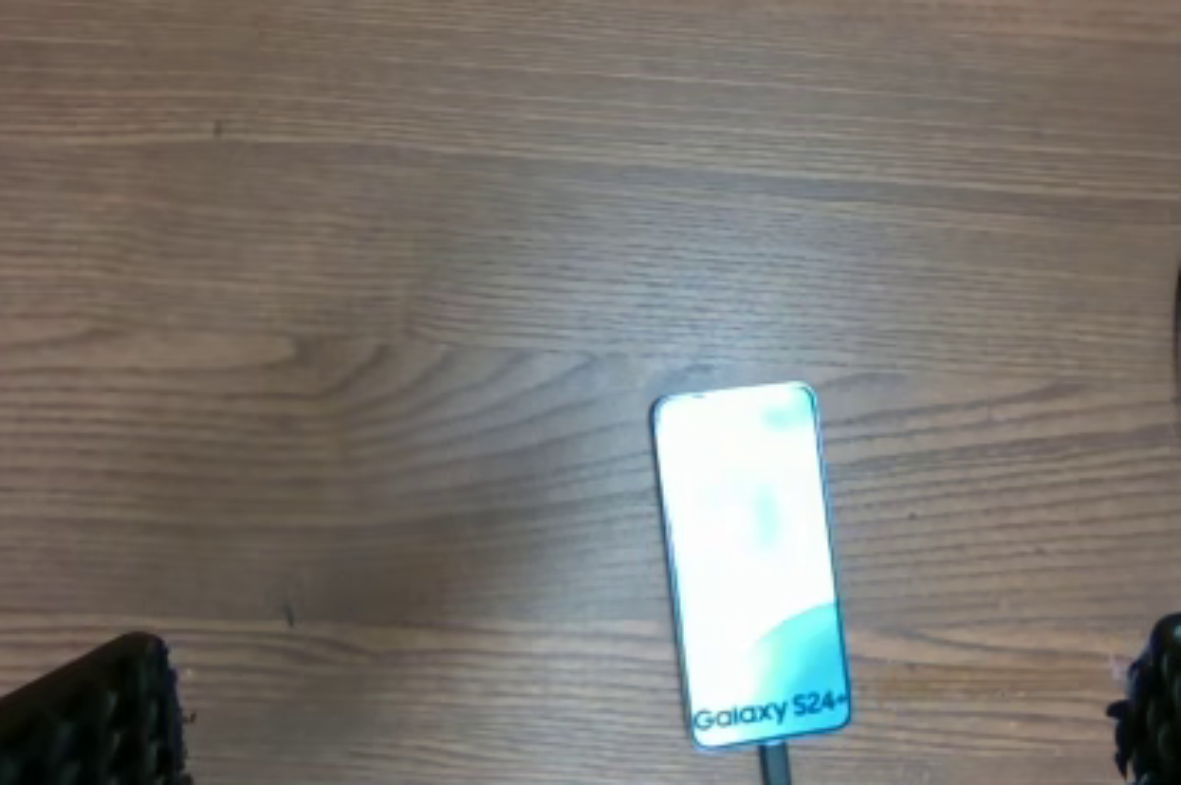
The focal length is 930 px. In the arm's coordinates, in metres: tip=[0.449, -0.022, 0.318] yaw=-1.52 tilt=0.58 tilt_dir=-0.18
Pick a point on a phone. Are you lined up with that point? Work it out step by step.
Phone: at (741, 445)
Spot straight below the gripper: (513, 510)
Offset right in the picture ≈ 0.102 m
Offset up in the picture ≈ 0.031 m
Picture right, in the arm's axes = (cos(yaw), sin(yaw)) = (cos(-1.52), sin(-1.52)) = (0.051, -0.999)
Picture up, in the arm's axes = (-sin(yaw), cos(yaw)) = (0.999, 0.051)
Move = offset right · picture right + offset up · picture up = 0.102 · (0.051, -0.999) + 0.031 · (0.999, 0.051) = (0.036, -0.100) m
Target = tip + move = (0.449, -0.022) + (0.036, -0.100) = (0.485, -0.122) m
Length of the move = √(0.036² + (-0.100)²) = 0.106 m
Lined up (within 0.02 m)? 0.106 ≥ 0.02, so no
